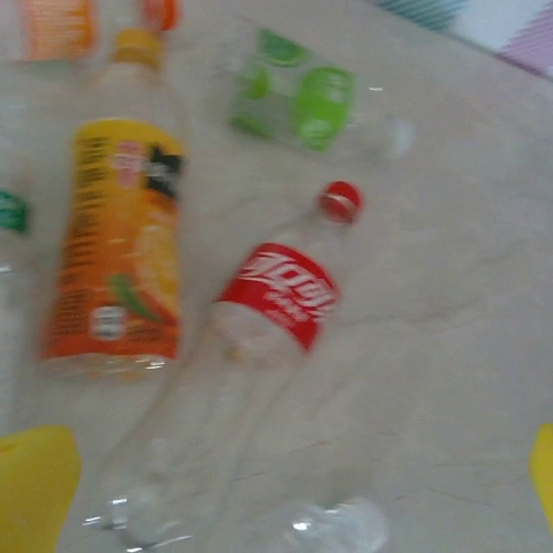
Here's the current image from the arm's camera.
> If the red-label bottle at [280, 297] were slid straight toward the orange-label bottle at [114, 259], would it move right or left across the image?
Left
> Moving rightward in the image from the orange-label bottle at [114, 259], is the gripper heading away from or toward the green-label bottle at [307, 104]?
Toward
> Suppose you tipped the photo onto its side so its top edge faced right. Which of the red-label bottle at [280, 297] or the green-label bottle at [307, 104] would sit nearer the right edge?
The green-label bottle
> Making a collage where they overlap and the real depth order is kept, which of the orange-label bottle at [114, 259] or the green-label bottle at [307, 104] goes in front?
The orange-label bottle
